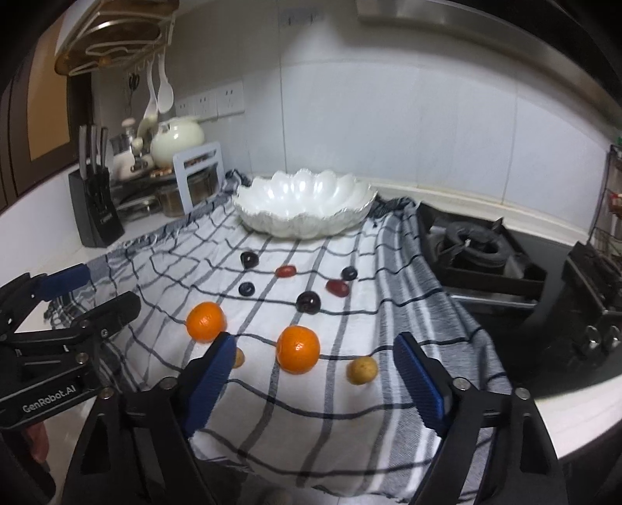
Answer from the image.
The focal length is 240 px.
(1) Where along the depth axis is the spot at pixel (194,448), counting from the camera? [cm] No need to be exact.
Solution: 15cm.
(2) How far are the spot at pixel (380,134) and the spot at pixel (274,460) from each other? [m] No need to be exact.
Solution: 0.61m.
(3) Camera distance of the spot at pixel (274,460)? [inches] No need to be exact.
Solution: 6in.
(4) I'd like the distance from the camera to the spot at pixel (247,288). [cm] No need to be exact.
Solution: 30cm.
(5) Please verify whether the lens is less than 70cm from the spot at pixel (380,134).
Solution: Yes.
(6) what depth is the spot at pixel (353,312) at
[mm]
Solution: 276mm.
